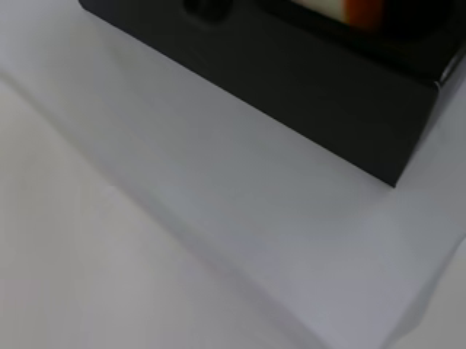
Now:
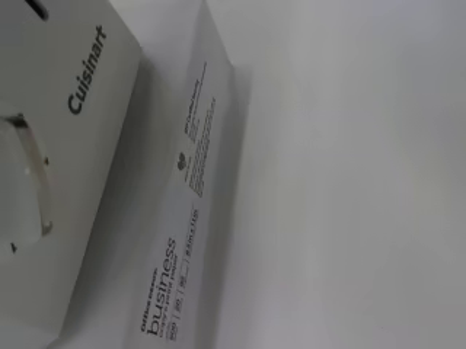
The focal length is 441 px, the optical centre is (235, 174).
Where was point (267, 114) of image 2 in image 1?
out of view
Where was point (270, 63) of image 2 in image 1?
out of view
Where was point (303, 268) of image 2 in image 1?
out of view
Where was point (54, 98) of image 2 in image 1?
out of view
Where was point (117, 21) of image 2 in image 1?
out of view
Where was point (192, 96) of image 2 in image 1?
out of view
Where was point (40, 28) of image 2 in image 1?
out of view
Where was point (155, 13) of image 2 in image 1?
out of view
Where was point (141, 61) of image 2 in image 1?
out of view
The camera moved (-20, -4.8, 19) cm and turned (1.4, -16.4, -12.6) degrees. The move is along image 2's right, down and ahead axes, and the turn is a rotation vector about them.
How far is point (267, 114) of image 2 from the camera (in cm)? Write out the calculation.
In image 1: out of view, so can't triangulate
Depth by eye ~ 26.6 cm
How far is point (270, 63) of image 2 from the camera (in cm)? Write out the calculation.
In image 1: out of view, so can't triangulate
Depth by eye ~ 28.3 cm
